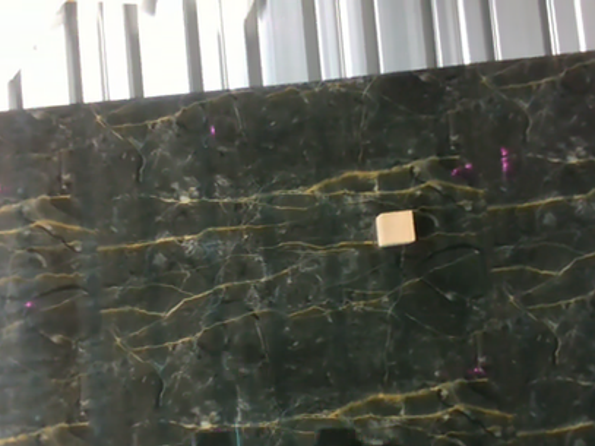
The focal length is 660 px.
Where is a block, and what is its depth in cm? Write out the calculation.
Position in the image: (398, 228)
Opposite edges: (377, 230), (414, 226)
Size in the image = sqrt((414 - 377)^2 + (230 - 226)^2) = 37 px
Real size ≈ 2.4 cm
Depth = focal length * real size / size in the image = 660 * 2.4 / 37 = 42.8 cm
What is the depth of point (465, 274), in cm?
43.2
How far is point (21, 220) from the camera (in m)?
0.430
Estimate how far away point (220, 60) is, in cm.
44.2
